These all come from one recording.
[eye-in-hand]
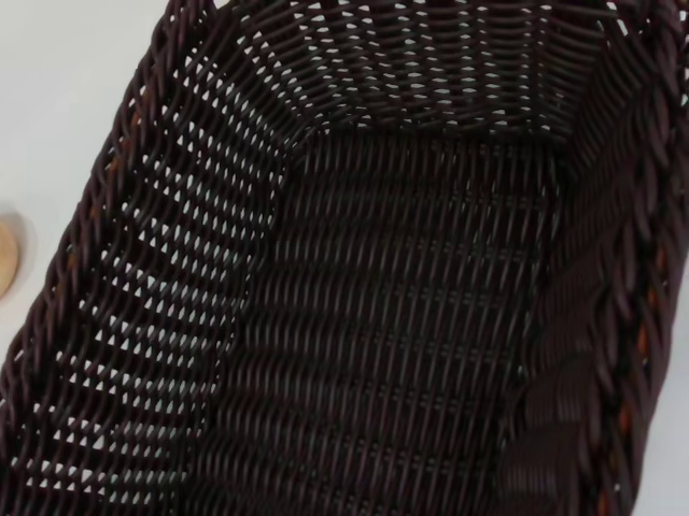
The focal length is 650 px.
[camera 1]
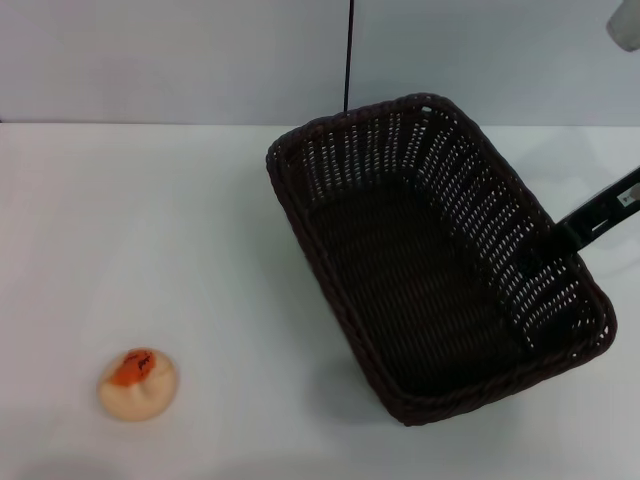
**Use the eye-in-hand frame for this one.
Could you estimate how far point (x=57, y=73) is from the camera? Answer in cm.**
48.7 centimeters

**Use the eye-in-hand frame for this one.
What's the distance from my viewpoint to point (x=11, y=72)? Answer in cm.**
50.2 centimeters

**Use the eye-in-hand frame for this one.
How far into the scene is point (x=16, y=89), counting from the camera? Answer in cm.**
49.7 centimeters

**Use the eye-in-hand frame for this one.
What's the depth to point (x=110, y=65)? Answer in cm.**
47.0 centimeters

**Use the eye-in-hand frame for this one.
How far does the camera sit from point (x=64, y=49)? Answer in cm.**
49.1 centimeters

